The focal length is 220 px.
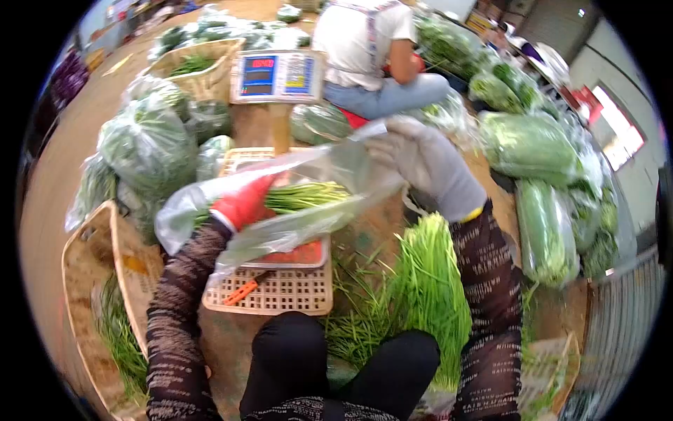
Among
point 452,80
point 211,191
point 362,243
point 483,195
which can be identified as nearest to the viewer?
point 483,195

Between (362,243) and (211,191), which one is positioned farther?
(362,243)

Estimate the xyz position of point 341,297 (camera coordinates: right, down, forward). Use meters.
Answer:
(-0.006, 0.295, 0.736)

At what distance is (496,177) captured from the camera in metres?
1.056

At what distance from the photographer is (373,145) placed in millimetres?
292

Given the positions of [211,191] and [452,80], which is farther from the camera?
[452,80]

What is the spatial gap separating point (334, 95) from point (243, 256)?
0.694 metres

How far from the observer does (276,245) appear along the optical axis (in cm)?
35.5

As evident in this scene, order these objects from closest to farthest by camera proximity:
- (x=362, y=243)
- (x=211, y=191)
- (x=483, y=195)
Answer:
(x=483, y=195) < (x=211, y=191) < (x=362, y=243)

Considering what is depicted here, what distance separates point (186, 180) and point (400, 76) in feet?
2.760

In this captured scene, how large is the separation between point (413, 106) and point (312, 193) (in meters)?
0.732

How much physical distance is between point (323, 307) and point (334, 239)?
309 mm

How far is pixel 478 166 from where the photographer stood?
38.52 inches

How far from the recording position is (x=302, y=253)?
1.700ft

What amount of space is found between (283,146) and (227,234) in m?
0.434

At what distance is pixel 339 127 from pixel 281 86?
1.432ft

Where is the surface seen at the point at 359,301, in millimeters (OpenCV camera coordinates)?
(58, 312, 736)

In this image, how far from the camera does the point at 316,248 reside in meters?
0.534

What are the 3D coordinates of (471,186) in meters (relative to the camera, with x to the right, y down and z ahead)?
(0.145, -0.033, 0.210)

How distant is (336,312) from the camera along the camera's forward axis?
70.9cm

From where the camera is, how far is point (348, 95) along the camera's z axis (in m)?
0.754

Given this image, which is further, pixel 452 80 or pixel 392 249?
pixel 452 80

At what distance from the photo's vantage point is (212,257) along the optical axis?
10.81 inches
